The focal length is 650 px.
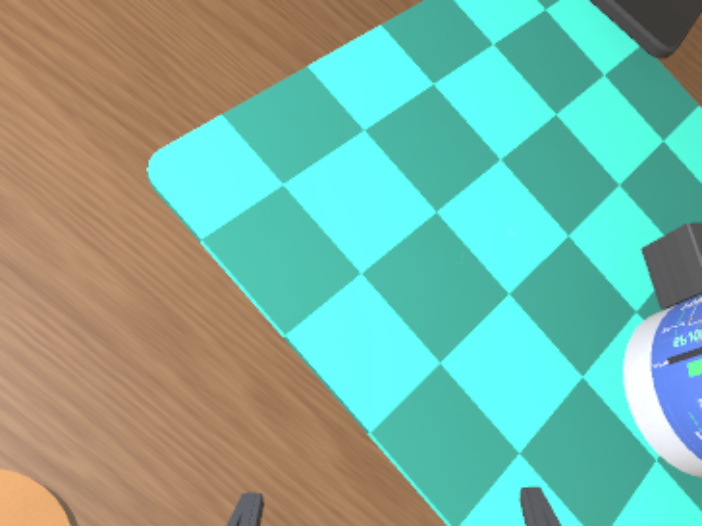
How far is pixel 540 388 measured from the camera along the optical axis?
8.87 inches

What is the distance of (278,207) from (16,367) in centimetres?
9.1

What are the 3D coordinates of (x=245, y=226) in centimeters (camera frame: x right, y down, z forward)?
(-3.4, -1.2, 21.5)

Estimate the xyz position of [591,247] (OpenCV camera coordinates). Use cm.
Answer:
(9.6, -0.6, 25.6)

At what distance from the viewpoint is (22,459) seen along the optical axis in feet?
0.572

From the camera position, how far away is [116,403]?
0.611ft

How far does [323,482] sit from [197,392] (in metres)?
0.046

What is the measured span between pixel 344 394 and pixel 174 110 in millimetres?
111

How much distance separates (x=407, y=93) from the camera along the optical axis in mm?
256

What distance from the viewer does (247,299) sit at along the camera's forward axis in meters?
0.209

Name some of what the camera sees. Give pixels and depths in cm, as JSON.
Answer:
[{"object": "cube", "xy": [697, 261], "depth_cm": 23.6}]

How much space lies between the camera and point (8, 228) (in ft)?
0.642

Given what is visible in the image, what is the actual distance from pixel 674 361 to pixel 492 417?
6.5 centimetres

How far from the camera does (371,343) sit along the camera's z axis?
21.2 cm

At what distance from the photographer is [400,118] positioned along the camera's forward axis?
0.821 ft
